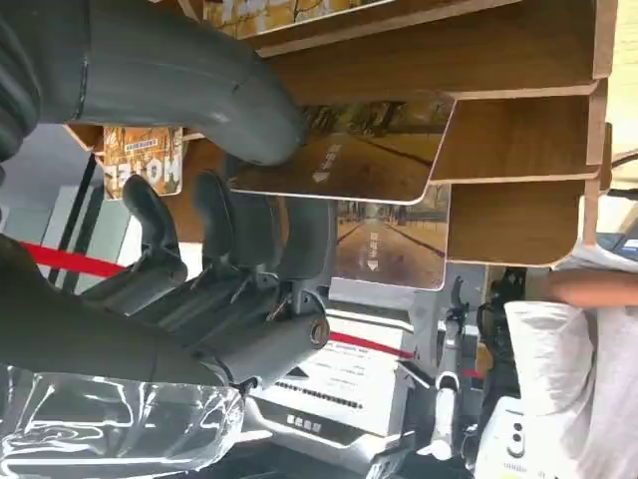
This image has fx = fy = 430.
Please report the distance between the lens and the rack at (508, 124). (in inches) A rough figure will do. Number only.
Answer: 5
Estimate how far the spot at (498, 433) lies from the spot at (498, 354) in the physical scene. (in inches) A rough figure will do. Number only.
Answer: 13
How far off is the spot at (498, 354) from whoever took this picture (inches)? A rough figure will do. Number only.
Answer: 76
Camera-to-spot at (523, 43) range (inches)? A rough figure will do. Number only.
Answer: 4
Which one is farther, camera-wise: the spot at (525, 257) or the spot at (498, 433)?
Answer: spot at (498, 433)
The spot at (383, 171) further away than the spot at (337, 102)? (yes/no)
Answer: no
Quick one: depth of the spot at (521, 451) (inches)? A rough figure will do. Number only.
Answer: 66
